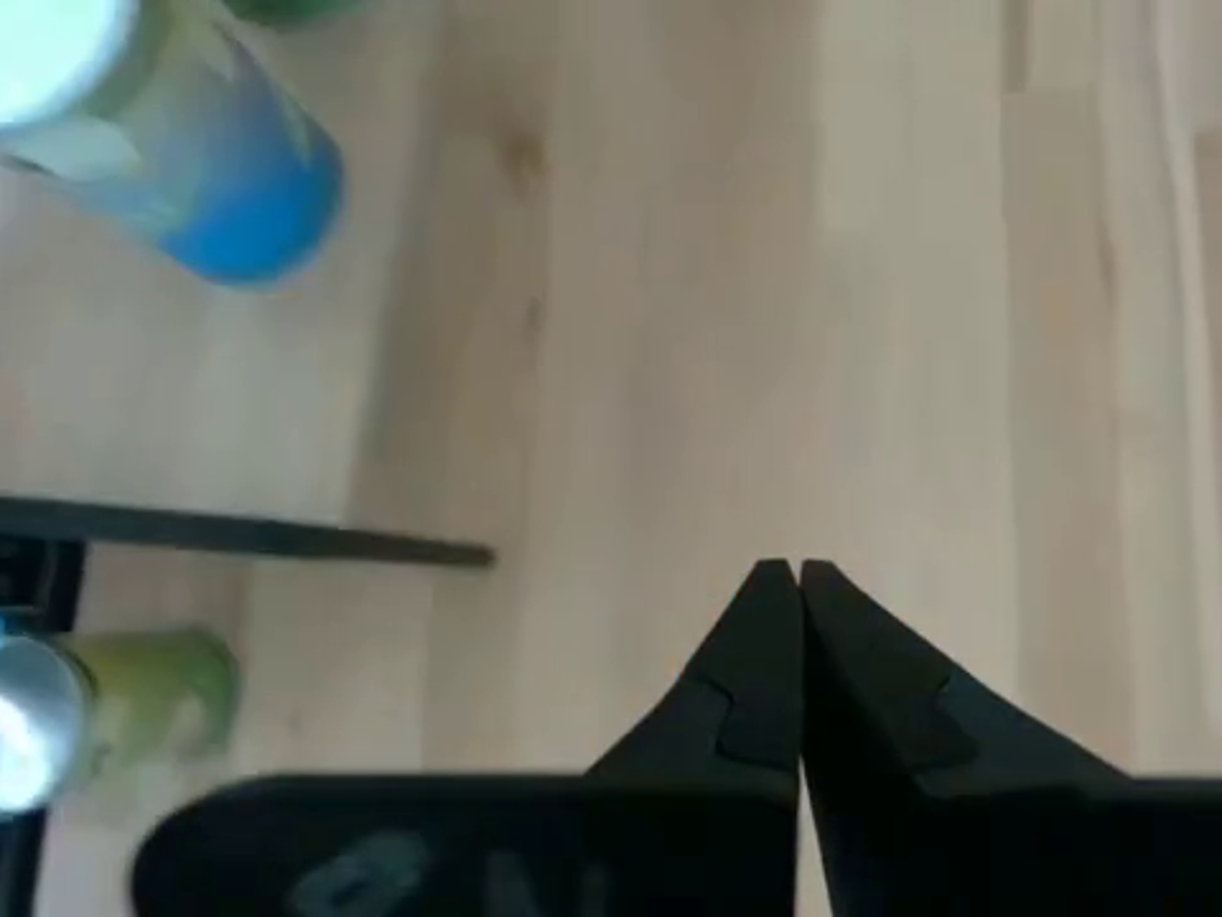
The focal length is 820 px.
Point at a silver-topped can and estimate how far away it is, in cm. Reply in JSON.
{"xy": [57, 711], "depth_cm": 30.9}
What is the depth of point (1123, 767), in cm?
36.6
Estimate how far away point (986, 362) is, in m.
0.40
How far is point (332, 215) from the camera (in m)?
0.28
